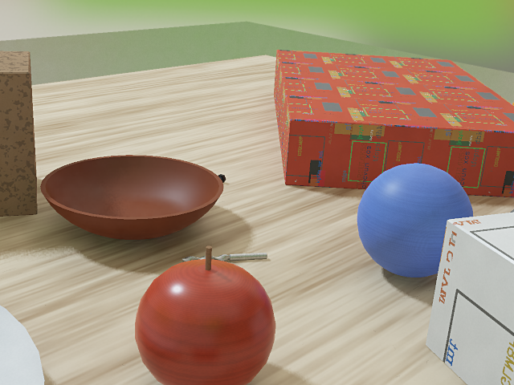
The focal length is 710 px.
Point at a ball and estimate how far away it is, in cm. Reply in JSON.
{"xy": [409, 217], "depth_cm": 38.3}
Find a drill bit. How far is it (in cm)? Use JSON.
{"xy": [232, 257], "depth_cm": 42.3}
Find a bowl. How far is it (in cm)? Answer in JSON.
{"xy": [132, 195], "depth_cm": 49.8}
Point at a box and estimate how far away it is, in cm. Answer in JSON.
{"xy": [389, 121], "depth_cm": 54.5}
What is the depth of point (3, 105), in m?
0.44
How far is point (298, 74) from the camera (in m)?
0.69
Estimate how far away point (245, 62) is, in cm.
101.4
